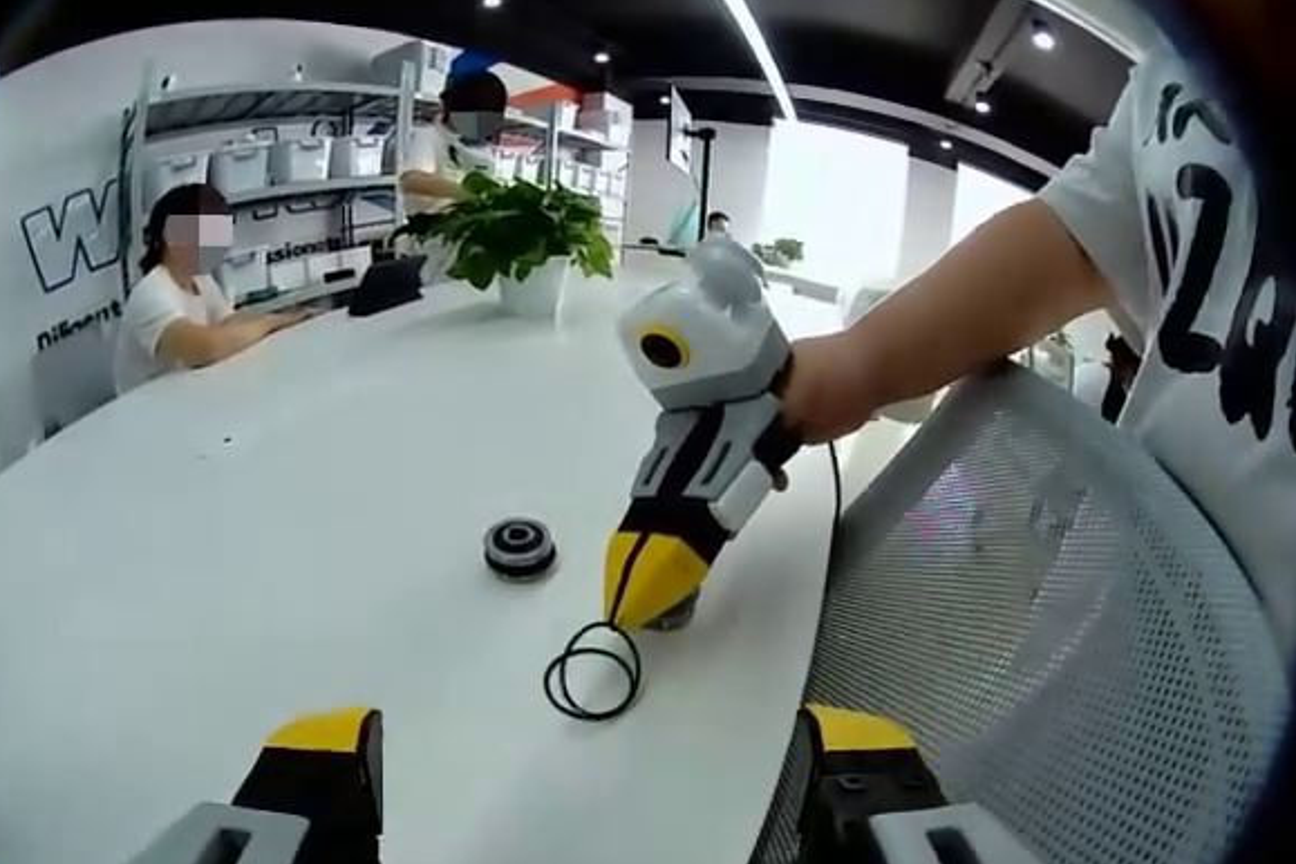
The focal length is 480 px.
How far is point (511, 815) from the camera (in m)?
0.162
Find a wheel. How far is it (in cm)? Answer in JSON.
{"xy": [520, 547], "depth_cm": 27.5}
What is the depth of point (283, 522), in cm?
30.5
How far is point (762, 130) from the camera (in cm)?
388.4
